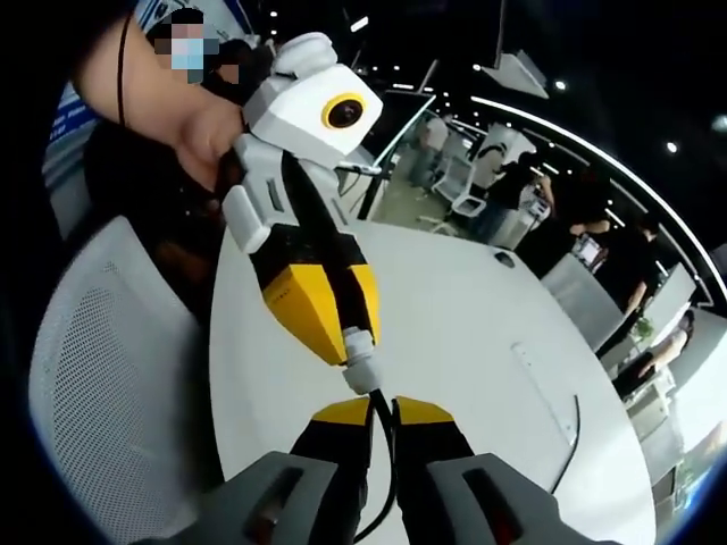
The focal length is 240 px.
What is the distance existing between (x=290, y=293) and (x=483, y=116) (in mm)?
5831

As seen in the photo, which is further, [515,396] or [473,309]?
[473,309]

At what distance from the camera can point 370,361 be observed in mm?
108

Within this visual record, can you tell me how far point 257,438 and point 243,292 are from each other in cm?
21.5

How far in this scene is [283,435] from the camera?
0.680 feet

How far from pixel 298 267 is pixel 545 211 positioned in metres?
3.891

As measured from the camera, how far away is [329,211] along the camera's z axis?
0.133 m

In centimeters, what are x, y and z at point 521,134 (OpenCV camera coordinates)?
(320.9, -320.9, 376.2)

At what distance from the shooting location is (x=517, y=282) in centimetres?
78.4

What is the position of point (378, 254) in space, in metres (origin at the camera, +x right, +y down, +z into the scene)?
(0.010, -0.061, 0.544)

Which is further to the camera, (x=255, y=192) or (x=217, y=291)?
(x=217, y=291)

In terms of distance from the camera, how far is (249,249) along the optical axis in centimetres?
9.2

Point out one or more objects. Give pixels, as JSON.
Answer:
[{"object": "black cable", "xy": [389, 432]}, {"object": "white cable gland", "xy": [358, 360]}]

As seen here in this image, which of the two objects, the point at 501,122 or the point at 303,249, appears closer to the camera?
the point at 303,249

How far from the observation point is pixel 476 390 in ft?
1.148

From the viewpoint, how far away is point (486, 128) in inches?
160.24

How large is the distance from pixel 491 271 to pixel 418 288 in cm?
38.4

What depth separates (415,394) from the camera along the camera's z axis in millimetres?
309
